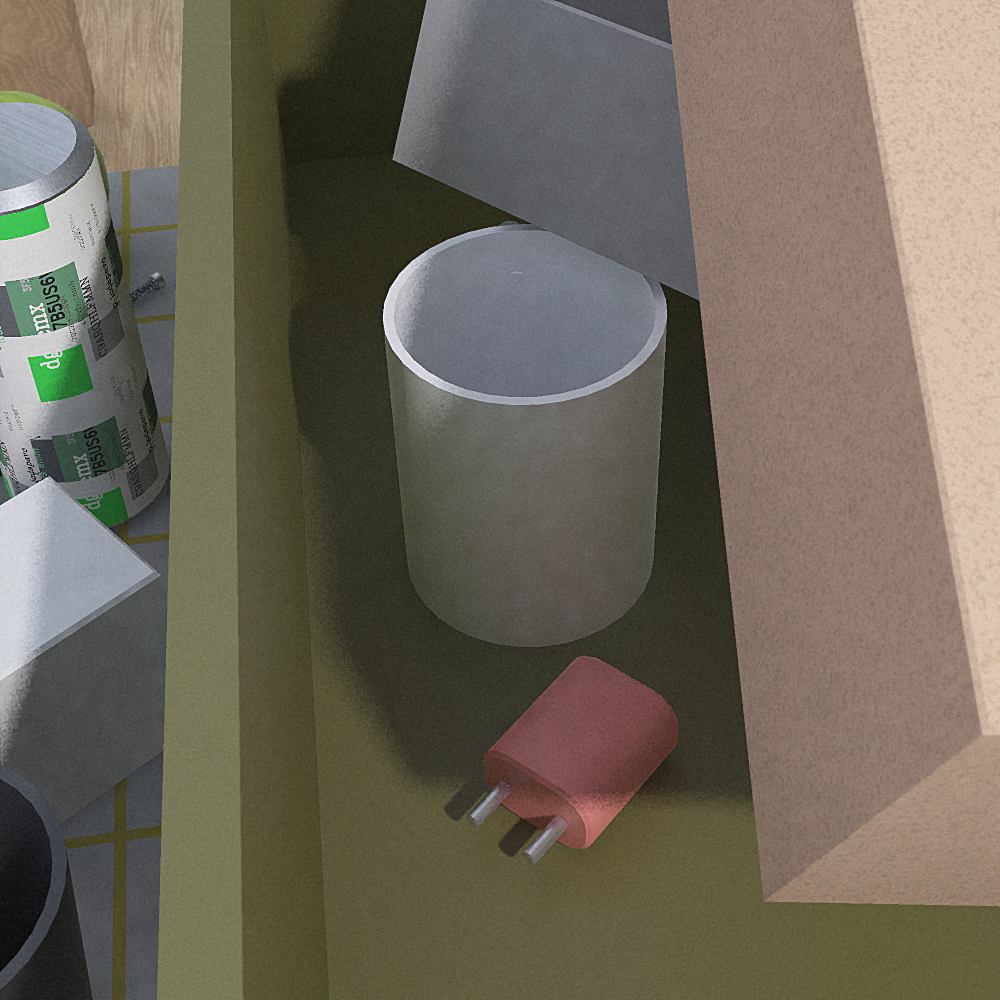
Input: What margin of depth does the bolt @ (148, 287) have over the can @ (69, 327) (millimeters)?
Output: 145 millimetres
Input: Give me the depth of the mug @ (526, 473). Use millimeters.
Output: 452 millimetres
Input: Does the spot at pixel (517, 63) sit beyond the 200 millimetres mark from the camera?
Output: yes
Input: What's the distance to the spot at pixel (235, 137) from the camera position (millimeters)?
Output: 414 millimetres
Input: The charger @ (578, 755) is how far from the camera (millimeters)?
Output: 446 millimetres
